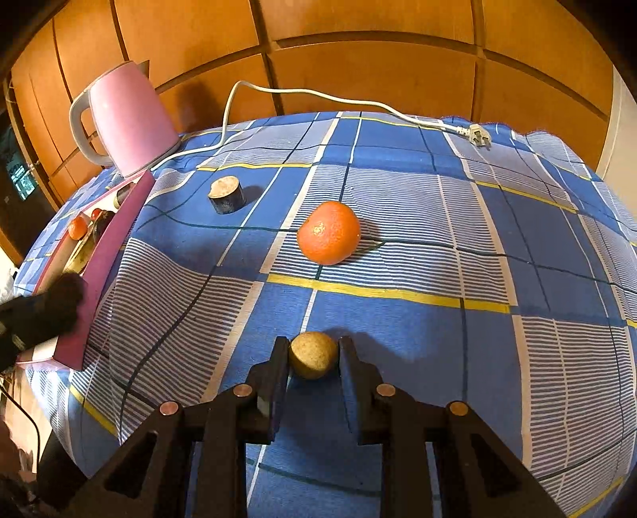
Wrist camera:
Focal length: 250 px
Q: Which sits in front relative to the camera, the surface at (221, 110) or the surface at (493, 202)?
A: the surface at (493, 202)
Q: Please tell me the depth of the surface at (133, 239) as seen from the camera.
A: 169mm
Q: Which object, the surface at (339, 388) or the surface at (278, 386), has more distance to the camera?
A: the surface at (339, 388)
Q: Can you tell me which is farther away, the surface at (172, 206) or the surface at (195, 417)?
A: the surface at (172, 206)
